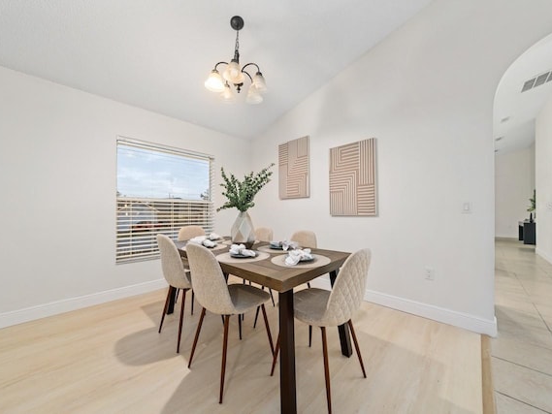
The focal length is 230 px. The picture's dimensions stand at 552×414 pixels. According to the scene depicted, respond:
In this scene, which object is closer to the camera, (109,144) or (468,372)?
(468,372)

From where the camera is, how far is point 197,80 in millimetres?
2728

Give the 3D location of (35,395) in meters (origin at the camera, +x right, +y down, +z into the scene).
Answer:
(-1.43, 1.12, 1.39)

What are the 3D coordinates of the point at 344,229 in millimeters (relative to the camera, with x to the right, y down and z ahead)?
(896, 286, 2890)

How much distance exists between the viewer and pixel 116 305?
2.62 m

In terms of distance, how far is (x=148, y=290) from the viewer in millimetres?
3065

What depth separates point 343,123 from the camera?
290cm

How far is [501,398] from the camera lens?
1.25 metres

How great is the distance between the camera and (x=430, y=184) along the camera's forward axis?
7.27 ft

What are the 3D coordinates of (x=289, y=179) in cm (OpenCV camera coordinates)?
(22, -43, 355)

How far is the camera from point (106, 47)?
216 cm

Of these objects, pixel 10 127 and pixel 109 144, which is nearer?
pixel 10 127

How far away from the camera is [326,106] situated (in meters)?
3.08

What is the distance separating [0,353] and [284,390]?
223 cm

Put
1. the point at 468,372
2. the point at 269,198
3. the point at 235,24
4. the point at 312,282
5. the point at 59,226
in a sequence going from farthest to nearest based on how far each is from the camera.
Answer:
the point at 269,198, the point at 312,282, the point at 59,226, the point at 235,24, the point at 468,372

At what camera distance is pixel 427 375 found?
1.45 meters

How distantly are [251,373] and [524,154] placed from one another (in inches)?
408

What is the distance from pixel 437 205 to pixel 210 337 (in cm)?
245

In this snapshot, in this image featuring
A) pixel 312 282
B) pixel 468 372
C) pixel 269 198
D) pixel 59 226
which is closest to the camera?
pixel 468 372

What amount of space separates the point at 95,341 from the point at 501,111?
276 inches

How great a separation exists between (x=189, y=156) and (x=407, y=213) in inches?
122

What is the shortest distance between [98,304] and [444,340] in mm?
3508

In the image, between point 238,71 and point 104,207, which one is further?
point 104,207
